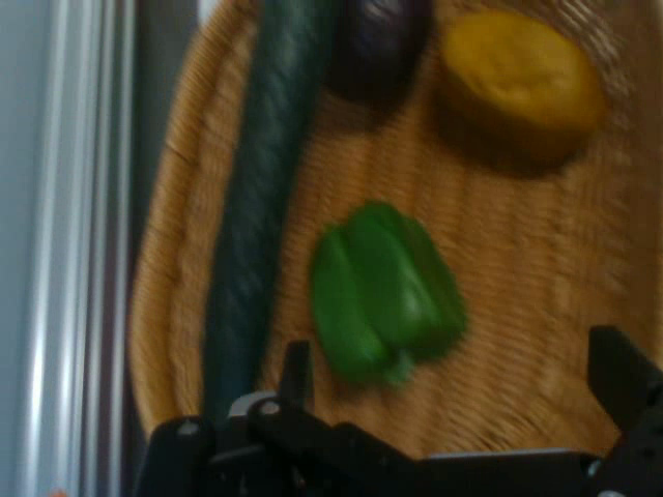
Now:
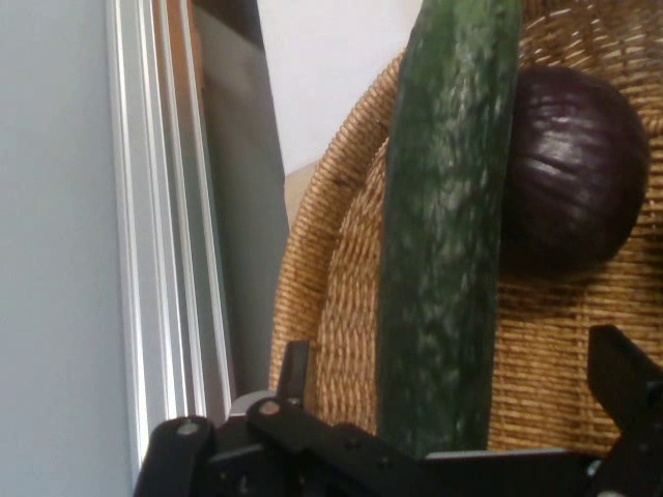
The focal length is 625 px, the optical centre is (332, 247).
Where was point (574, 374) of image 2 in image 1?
[366, 167]
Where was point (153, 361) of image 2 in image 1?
[63, 154]
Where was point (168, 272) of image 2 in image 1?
[86, 90]
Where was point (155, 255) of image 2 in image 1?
[77, 75]
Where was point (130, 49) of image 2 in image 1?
out of view
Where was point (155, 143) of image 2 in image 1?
out of view
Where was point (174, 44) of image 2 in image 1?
out of view
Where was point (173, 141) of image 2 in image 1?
out of view
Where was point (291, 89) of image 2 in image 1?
out of view
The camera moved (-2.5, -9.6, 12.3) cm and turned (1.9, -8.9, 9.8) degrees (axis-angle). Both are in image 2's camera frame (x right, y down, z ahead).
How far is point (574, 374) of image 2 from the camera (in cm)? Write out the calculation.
Same point in image 1: (366, 167)
Lens distortion: small
Without the rotation = (366, 167) rotated by (-1.9, 8.9, -9.8) degrees = (451, 174)
Shift in y = 174 - 374 = -200 px
Pixels from centre = 174 - 247 = -73 px
Depth = (focal length · move down - pixels from centre · move ahead) / shift = (625 · (-9.6) - (-73) · 12.3) / (-200) = (-6000 - (-897.9)) / (-200) = -5102.1 / (-200) = 25.5 cm
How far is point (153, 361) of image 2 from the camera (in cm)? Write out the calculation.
Same point in image 1: (63, 154)
Lens distortion: small
Without the rotation = (63, 154) rotated by (-1.9, 8.9, -9.8) degrees = (163, 216)
Shift in y = 216 - 361 = -145 px
Pixels from centre = 216 - 247 = -31 px
Depth = (focal length · move down - pixels from centre · move ahead) / shift = (625 · (-9.6) - (-31) · 12.3) / (-145) = (-6000 - (-381.3)) / (-145) = -5618.7 / (-145) = 38.7 cm
